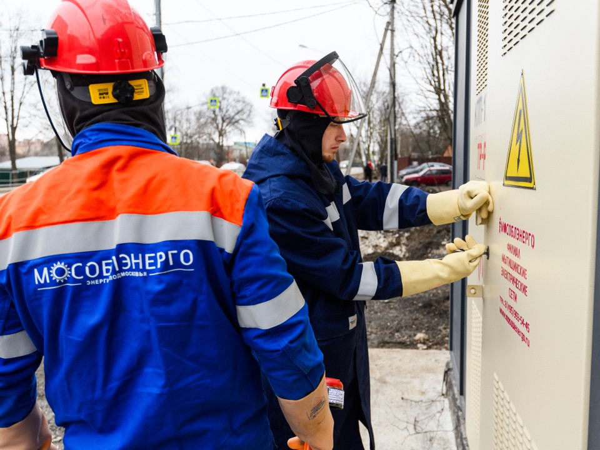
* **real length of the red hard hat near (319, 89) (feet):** 0.9
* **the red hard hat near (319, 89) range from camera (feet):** 8.1
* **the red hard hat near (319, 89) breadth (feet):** 0.6
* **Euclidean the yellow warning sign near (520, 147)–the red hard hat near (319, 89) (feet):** 2.7
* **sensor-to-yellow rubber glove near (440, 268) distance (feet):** 7.7
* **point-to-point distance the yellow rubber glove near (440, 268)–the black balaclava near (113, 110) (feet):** 3.4
